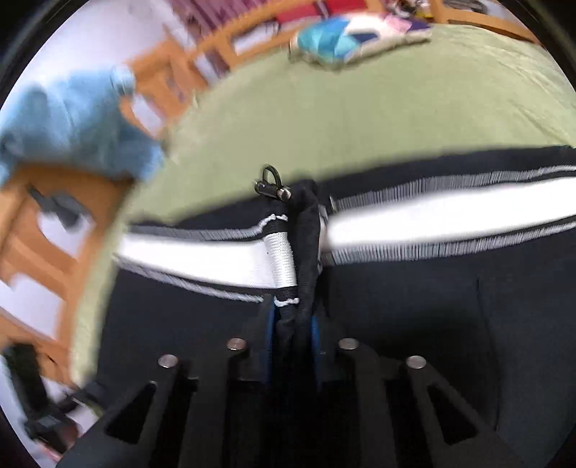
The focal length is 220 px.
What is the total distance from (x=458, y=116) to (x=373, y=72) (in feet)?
0.665

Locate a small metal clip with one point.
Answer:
(270,183)

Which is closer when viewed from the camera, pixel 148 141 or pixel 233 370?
pixel 233 370

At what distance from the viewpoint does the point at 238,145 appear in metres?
0.313

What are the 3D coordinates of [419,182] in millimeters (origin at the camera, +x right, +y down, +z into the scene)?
(84, -41, 125)

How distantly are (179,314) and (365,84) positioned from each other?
38.6 cm

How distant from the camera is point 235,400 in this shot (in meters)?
0.055

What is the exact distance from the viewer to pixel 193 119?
61.9cm

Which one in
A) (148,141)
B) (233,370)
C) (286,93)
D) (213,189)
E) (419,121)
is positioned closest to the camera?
(233,370)

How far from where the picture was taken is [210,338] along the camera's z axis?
0.458ft

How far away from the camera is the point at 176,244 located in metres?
0.189

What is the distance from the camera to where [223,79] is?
746 mm

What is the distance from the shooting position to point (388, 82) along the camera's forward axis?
246mm

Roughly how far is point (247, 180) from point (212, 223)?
86mm

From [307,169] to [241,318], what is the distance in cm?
15.0

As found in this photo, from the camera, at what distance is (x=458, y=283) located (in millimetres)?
94

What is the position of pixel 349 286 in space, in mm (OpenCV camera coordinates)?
(33, 23, 124)

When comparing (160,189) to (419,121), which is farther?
(160,189)
